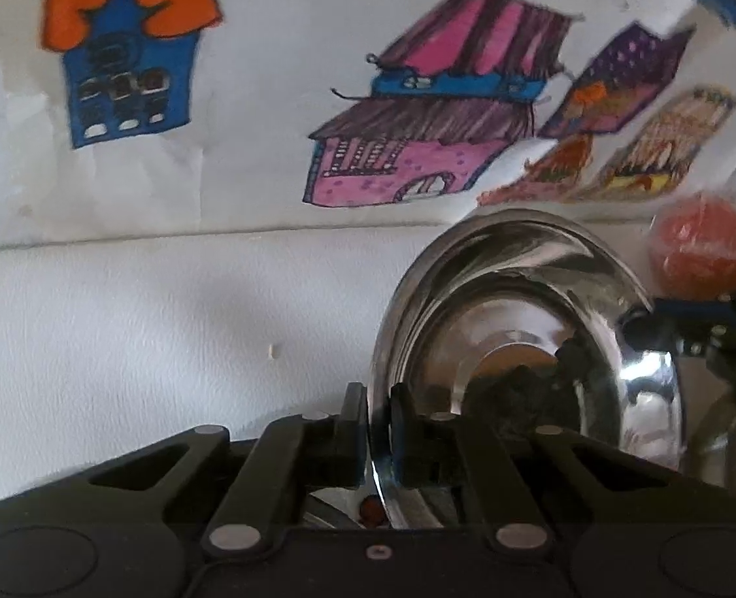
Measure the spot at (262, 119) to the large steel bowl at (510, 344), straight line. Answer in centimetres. 12.7 cm.
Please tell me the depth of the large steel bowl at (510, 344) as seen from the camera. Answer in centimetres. 19.1 cm.
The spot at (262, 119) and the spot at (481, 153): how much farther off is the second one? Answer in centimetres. 4.2 cm.
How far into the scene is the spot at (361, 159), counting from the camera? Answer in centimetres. 16.6 cm.
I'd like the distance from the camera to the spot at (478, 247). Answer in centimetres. 17.6 cm.
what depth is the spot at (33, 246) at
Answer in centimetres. 15.1 cm.
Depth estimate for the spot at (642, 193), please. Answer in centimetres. 24.2 cm.
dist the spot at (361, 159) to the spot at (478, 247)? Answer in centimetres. 5.3 cm.
